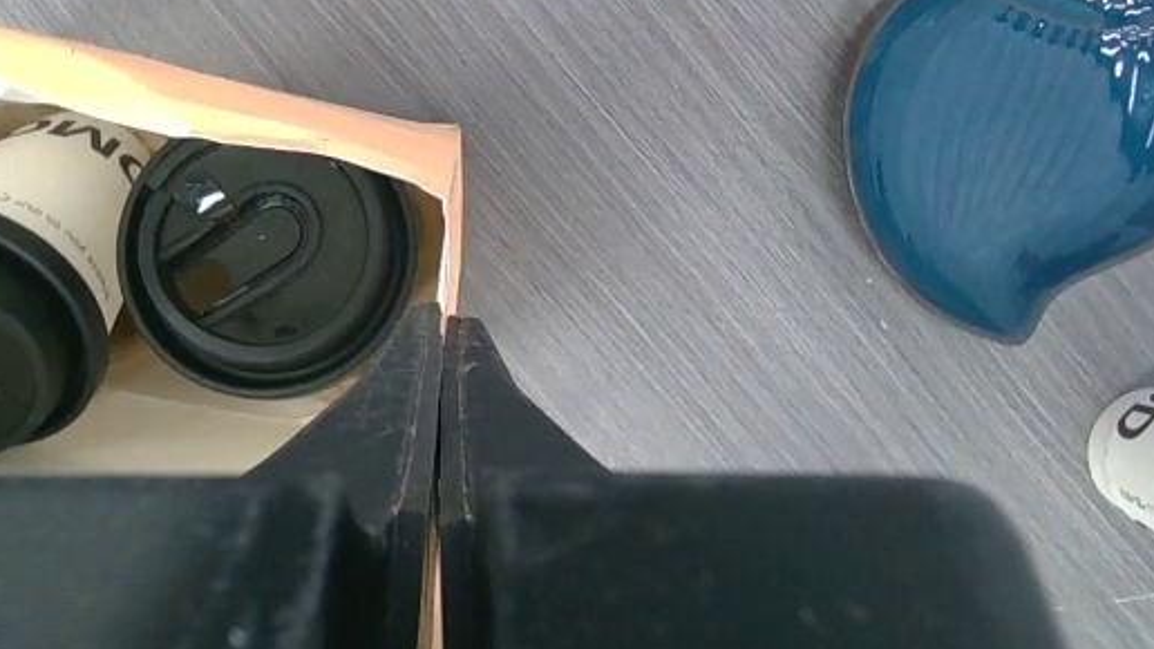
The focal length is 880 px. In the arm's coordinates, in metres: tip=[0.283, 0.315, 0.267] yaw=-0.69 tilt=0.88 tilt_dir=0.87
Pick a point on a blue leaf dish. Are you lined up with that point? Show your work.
Blue leaf dish: pixel (1007, 104)
Going straight down, the gripper lands at: (447, 272)
Error right in the picture ≈ 0.246 m
Error up in the picture ≈ 0.076 m
Picture right, in the arm's axes = (cos(yaw), sin(yaw)) = (cos(-0.69), sin(-0.69)) = (0.771, -0.637)
Picture up, in the arm's axes = (-sin(yaw), cos(yaw)) = (0.637, 0.771)
Move = error right × picture right + error up × picture up = 0.246 × (0.771, -0.637) + 0.076 × (0.637, 0.771) = (0.238, -0.098) m
Target = tip + move = (0.283, 0.315) + (0.238, -0.098) = (0.521, 0.217) m
Length of the move = √(0.238² + (-0.098)²) = 0.257 m
Lined up (within 0.02 m)? 0.257 ≥ 0.02, so no
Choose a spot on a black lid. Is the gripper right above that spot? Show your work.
Black lid: pixel (267, 260)
Going straight down, the gripper lands at: (447, 272)
Error right in the picture ≈ -0.052 m
Error up in the picture ≈ 0.009 m
Picture right, in the arm's axes = (cos(yaw), sin(yaw)) = (cos(-0.69), sin(-0.69)) = (0.771, -0.637)
Picture up, in the arm's axes = (-sin(yaw), cos(yaw)) = (0.637, 0.771)
Move = error right × picture right + error up × picture up = -0.052 × (0.771, -0.637) + 0.009 × (0.637, 0.771) = (-0.034, 0.040) m
Target = tip + move = (0.283, 0.315) + (-0.034, 0.040) = (0.249, 0.355) m
Length of the move = √((-0.034)² + 0.040²) = 0.052 m
Lined up (within 0.02 m)? 0.052 ≥ 0.02, so no
